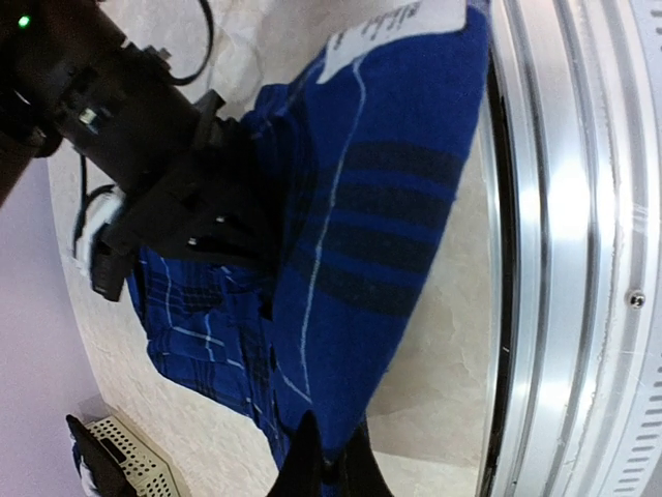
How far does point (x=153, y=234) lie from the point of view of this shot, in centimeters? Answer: 14.8 centimeters
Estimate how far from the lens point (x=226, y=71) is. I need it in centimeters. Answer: 25.6 centimeters
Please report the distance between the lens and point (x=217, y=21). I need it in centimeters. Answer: 25.2 centimeters
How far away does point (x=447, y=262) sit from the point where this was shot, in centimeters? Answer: 20.2 centimeters
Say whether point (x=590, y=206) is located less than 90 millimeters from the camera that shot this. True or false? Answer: false
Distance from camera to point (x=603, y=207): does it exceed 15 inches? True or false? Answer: false
